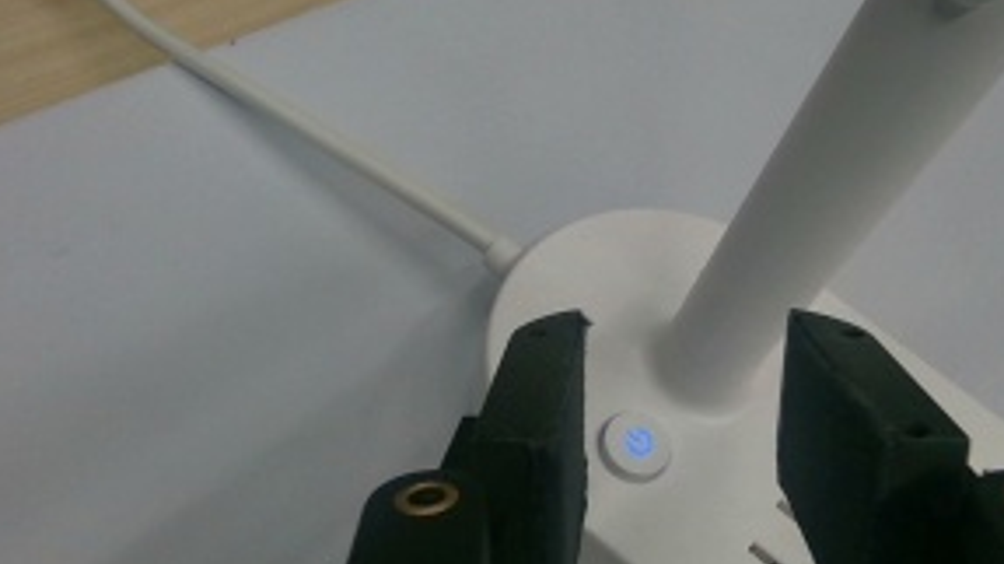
The blue-lit power button at (634,436) less wide than 4 centimeters? Answer in JSON.
Answer: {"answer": true}
Checking: how far is the blue-lit power button at (634,436) from my camera right now in centimeters? Roughly is fine. Answer in JSON.
Answer: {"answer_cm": 16}
